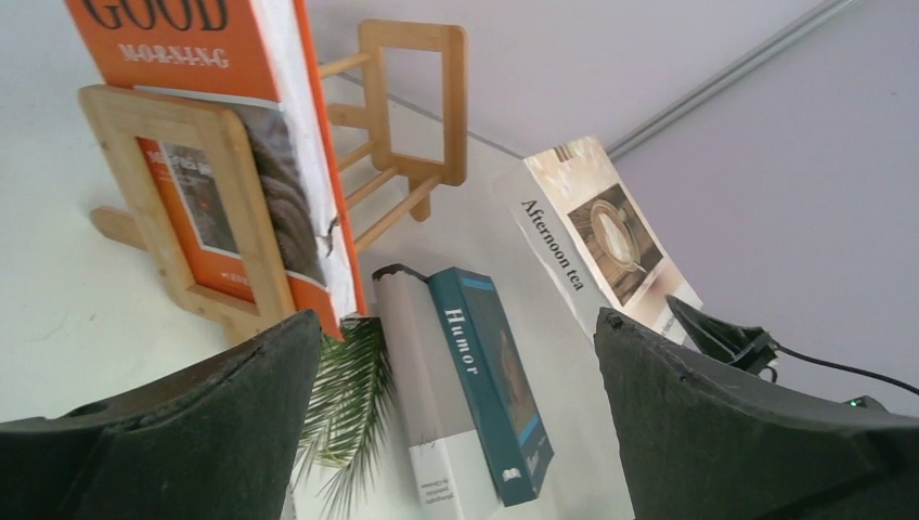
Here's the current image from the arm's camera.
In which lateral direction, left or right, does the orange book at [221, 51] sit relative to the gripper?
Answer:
Left
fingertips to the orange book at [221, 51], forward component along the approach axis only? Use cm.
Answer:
18.2cm
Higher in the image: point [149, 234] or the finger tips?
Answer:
Point [149, 234]
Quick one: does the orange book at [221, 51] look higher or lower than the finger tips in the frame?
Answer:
Higher
